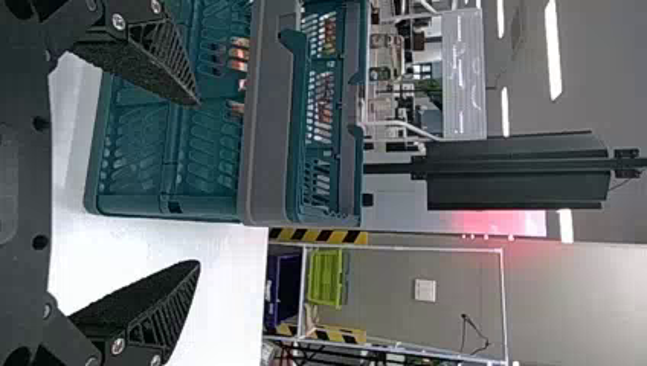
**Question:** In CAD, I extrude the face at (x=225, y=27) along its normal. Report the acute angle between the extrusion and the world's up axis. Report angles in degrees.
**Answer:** 82

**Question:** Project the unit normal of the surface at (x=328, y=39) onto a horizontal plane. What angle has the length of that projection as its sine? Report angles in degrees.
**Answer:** 81

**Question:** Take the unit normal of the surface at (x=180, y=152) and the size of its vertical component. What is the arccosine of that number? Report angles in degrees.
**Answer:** 43

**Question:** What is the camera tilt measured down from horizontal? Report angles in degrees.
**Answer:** 18

